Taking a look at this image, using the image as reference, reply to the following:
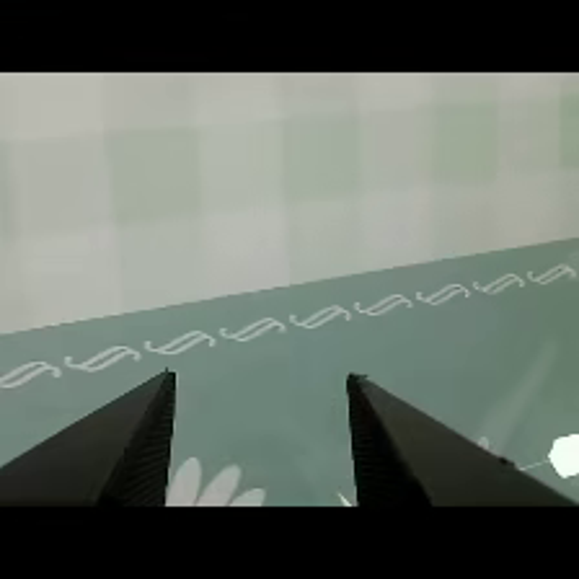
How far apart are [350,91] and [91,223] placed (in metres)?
0.133

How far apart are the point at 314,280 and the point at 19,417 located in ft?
0.476

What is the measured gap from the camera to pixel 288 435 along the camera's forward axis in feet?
1.004

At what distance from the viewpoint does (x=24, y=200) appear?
0.254 meters

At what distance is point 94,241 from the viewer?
0.265m

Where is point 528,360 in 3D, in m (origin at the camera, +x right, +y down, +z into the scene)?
(0.144, 0.034, 0.344)

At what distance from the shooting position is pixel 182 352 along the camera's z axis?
283 mm

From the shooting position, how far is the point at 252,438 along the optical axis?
0.300 metres

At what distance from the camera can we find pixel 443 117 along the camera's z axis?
0.306 meters

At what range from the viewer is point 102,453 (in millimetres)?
80

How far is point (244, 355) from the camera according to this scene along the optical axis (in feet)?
0.961

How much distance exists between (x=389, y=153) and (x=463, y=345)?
0.358 feet

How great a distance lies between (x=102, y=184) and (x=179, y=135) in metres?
0.040

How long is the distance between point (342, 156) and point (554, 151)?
122 mm

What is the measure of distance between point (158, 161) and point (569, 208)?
0.729 feet

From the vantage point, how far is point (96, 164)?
26.0cm

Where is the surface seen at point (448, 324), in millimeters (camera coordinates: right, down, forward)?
(93, 13, 325)

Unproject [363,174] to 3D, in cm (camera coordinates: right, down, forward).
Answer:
(4.5, -6.0, 29.8)
